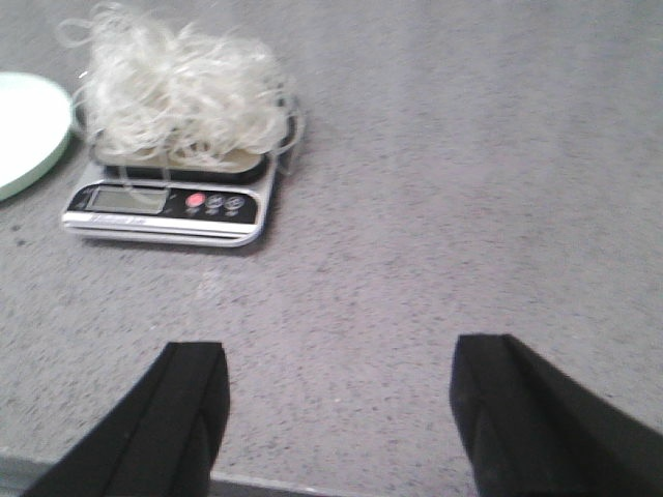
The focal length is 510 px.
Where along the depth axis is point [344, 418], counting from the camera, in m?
Approximately 0.296 m
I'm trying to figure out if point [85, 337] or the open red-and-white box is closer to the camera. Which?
I can't answer that: there isn't an open red-and-white box in the photo.
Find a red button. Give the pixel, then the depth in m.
[195, 200], 0.382 m
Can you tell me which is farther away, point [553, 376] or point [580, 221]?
Point [580, 221]
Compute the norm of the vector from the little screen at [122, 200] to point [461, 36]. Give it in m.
Approximately 0.413 m
